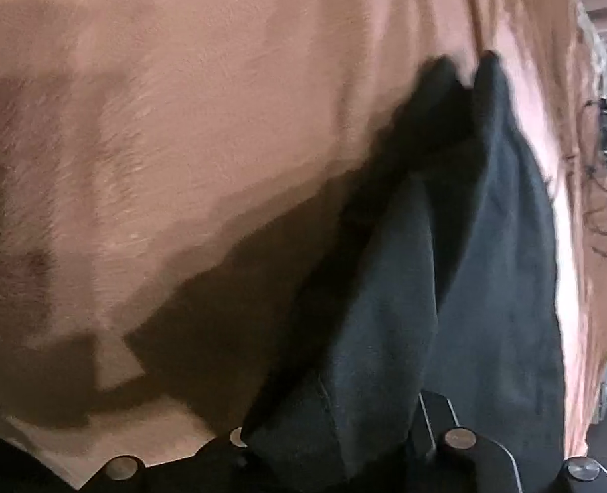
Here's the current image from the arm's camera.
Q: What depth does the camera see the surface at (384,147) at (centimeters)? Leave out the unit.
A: 19.5
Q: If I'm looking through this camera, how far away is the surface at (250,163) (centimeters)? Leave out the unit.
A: 13.9
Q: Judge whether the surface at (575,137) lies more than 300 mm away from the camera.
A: yes
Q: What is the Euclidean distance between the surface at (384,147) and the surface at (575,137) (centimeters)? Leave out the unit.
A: 67.7
